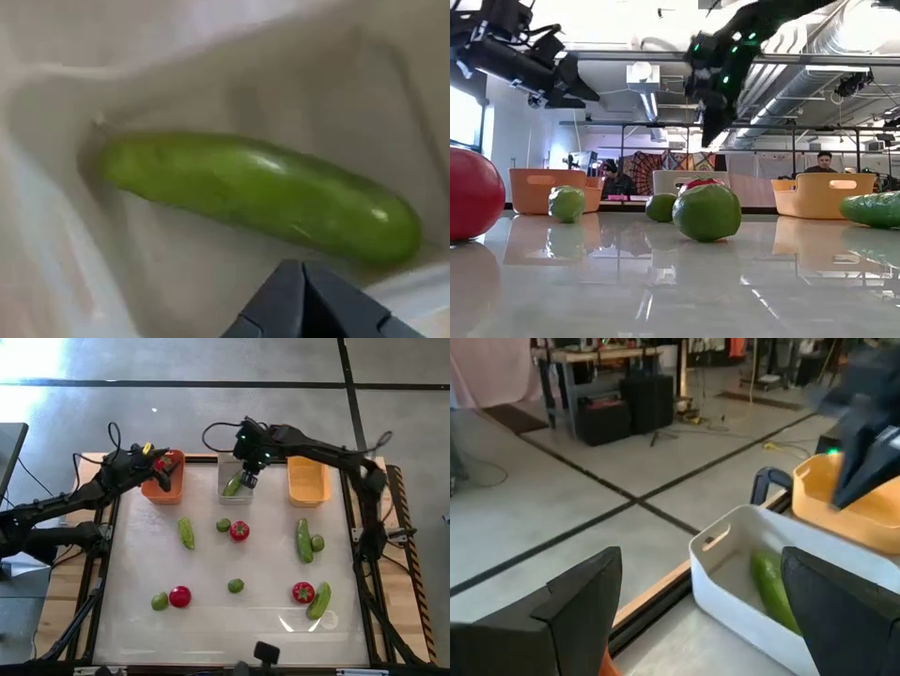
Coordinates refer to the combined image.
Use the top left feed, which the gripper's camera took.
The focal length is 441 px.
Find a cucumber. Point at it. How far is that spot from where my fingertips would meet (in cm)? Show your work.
Where the fingertips would meet: at (308, 279), depth ≈ 10.9 cm
Cucumber: at (260, 196), depth ≈ 19.9 cm
Forward = object depth - fingertip depth = 19.9 - 10.9 = 9.0 cm
Right of the fingertips ≈ -1.3 cm
Down from the fingertips ≈ -2.2 cm
Total distance = sqrt(forward^2 + right^2 + down^2) = sqrt(9.0^2 + (-1.3)^2 + (-2.2)^2) = 9.4 cm
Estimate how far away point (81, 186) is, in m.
0.221
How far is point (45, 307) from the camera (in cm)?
23.1
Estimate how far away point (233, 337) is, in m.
0.067
